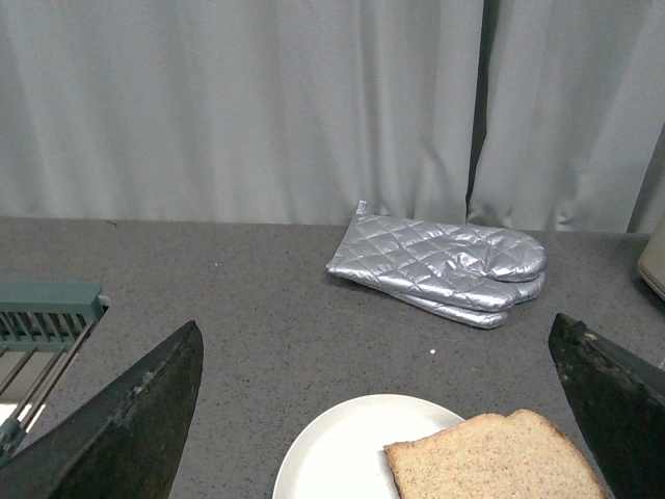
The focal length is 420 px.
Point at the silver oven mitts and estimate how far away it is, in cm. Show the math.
Location: (442, 265)
Edges: (338, 248), (540, 287)
Apparent size = √((540 − 338)² + (287 − 248)²) = 206 px
Real size ≈ 25.6 cm
Distance = focal length × real size / apparent size = 420 × 25.6 / 206 = 52.2 cm
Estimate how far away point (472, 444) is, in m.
0.327
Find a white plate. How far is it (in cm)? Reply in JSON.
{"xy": [344, 448], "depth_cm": 35.3}
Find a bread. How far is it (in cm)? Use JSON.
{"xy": [500, 462], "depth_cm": 31.4}
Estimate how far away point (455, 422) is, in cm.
36.4
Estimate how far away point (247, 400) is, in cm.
39.2
